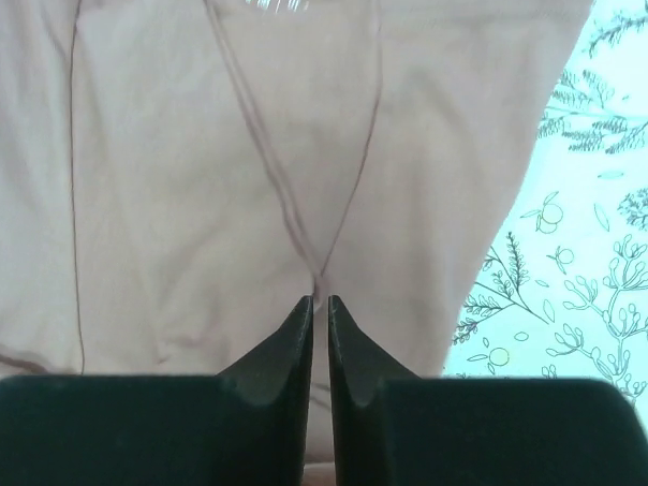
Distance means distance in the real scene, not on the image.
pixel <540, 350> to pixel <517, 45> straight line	13.5 cm
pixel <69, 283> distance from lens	20.4 cm
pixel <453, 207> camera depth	18.3 cm
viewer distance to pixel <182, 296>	19.8 cm
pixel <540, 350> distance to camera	19.4 cm
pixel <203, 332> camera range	19.9 cm
